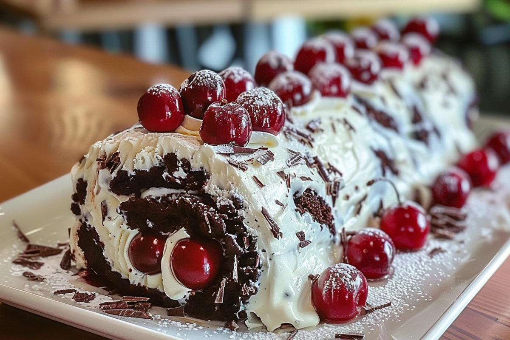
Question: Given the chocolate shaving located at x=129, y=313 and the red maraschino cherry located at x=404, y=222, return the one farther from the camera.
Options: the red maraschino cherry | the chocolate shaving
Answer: the red maraschino cherry

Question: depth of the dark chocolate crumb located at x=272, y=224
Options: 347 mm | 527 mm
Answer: 347 mm

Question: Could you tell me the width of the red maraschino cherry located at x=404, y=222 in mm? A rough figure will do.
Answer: 22 mm

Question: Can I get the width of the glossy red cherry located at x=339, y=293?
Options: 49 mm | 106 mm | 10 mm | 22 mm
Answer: 22 mm

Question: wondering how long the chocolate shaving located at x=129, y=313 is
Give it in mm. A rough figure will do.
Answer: 19 mm

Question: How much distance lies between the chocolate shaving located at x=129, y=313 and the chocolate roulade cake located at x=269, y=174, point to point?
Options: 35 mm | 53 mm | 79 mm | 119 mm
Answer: 79 mm

